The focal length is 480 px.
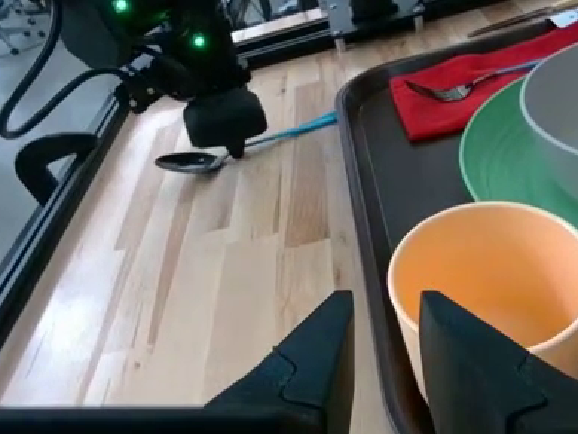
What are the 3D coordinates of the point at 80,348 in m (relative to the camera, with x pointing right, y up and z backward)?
(-0.157, -0.100, -0.384)

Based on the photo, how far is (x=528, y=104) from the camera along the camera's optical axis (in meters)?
0.314

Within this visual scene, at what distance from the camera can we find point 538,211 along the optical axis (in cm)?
20.8

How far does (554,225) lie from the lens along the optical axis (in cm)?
20.2

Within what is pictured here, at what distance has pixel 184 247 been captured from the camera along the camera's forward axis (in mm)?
438

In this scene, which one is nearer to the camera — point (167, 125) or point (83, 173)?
point (83, 173)

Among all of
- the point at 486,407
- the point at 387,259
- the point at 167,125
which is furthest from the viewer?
the point at 167,125

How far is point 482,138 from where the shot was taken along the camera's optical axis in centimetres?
36.0

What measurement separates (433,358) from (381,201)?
309 mm

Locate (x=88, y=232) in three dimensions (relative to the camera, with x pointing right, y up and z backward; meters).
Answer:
(-0.199, -0.016, -0.510)

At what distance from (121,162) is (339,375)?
0.577 metres

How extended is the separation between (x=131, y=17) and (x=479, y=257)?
0.965ft

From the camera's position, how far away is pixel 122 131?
2.230 ft

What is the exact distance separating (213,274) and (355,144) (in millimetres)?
176

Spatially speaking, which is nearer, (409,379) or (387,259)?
(409,379)

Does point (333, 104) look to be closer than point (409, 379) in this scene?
No

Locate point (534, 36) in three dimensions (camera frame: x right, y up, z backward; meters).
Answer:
(0.266, 0.197, -0.498)

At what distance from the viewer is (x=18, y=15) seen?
5603 mm

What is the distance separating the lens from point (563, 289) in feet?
0.687

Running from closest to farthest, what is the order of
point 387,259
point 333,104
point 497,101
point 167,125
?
point 387,259, point 497,101, point 333,104, point 167,125

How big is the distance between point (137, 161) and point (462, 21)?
0.444 m

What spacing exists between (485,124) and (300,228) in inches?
6.74

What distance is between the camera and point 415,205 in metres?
0.376
